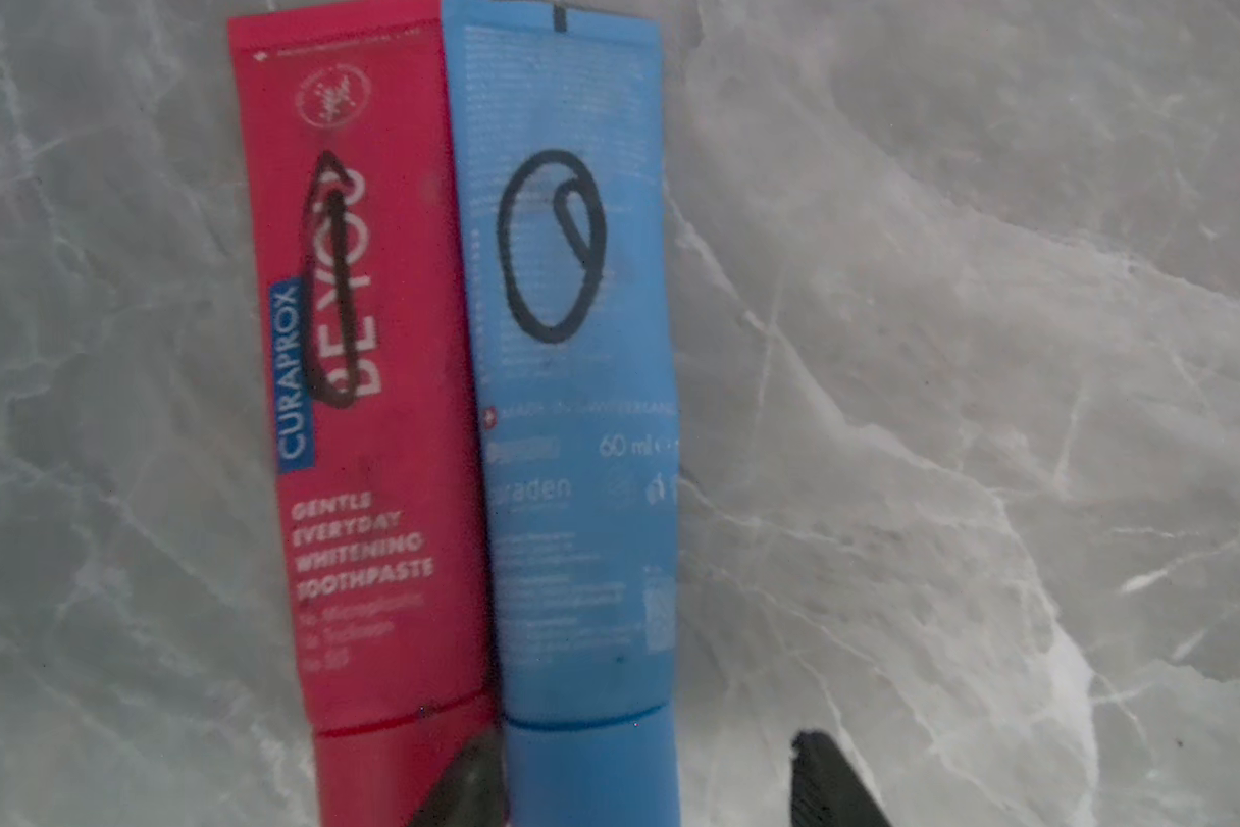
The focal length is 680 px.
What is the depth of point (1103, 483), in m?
0.15
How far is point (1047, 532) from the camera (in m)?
0.14
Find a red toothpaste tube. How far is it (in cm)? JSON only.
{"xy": [340, 73], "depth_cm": 13.6}
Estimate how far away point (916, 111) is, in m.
0.15
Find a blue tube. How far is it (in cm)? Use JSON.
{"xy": [551, 73], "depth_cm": 13.4}
